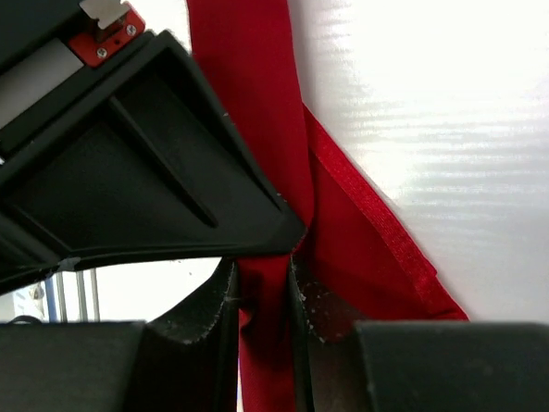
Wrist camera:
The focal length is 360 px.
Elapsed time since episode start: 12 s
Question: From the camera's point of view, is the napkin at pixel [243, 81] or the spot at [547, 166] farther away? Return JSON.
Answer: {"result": "napkin at pixel [243, 81]"}

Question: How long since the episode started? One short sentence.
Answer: It has been 12 s since the episode started.

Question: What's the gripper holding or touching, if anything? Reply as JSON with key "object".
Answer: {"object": "red cloth"}

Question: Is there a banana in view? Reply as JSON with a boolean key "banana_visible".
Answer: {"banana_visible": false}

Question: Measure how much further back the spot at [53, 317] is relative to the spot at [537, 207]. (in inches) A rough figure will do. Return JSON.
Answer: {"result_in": 7}

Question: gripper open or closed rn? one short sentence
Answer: The gripper is mostly closed, with its fingers pinched in on the fabric.

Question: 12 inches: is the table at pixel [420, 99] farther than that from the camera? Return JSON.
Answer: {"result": false}

